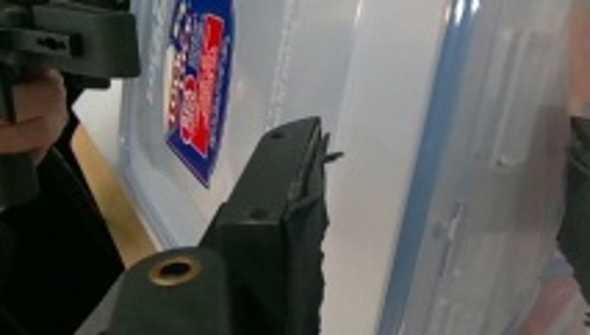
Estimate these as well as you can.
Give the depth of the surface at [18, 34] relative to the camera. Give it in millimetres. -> It's roughly 233 mm from the lens.
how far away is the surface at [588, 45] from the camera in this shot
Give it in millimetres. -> It's 91 mm away.
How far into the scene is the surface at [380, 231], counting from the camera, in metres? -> Around 0.092 m.
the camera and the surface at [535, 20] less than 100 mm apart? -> yes
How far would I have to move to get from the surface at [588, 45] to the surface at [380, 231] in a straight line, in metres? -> Somewhere around 0.045 m.
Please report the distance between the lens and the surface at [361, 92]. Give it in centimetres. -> Around 10.0 cm.
